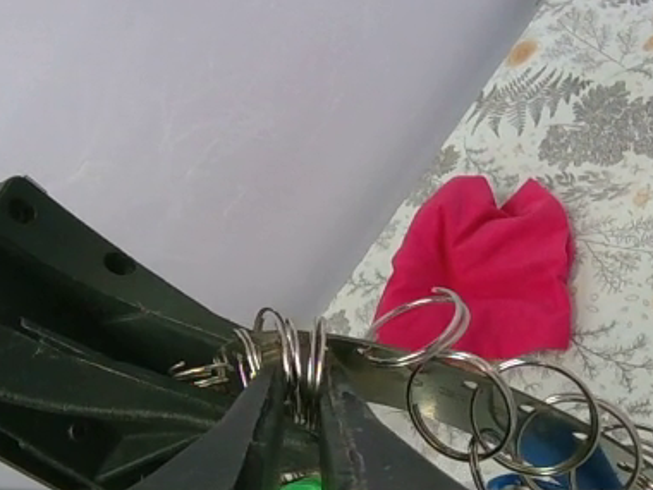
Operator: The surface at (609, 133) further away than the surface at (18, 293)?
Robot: Yes.
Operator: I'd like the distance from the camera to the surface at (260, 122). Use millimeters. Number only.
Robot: 793
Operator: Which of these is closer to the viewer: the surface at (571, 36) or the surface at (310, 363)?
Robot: surface at (310, 363)
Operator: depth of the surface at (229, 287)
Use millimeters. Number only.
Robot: 827
